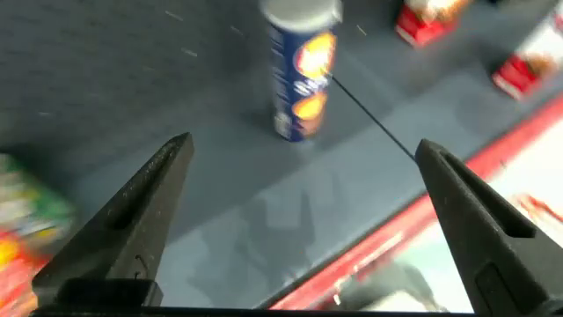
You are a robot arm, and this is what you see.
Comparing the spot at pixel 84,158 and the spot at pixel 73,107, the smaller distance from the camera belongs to the spot at pixel 73,107.
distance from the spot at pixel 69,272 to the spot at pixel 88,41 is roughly 11 in
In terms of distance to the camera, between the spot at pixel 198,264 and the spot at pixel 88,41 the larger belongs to the spot at pixel 198,264.
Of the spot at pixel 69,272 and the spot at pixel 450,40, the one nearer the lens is the spot at pixel 69,272.
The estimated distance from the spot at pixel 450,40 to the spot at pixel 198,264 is 22 in.
